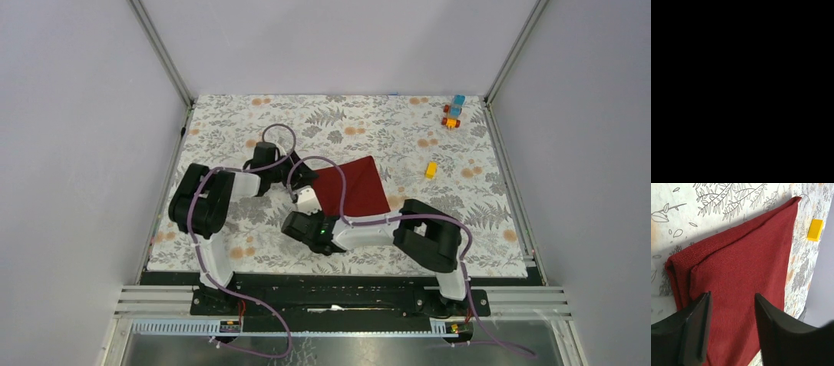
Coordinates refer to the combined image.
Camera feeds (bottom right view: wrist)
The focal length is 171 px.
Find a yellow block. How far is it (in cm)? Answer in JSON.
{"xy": [815, 229], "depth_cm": 43.1}
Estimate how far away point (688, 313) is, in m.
0.096
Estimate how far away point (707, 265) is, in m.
0.145
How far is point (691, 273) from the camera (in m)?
0.131
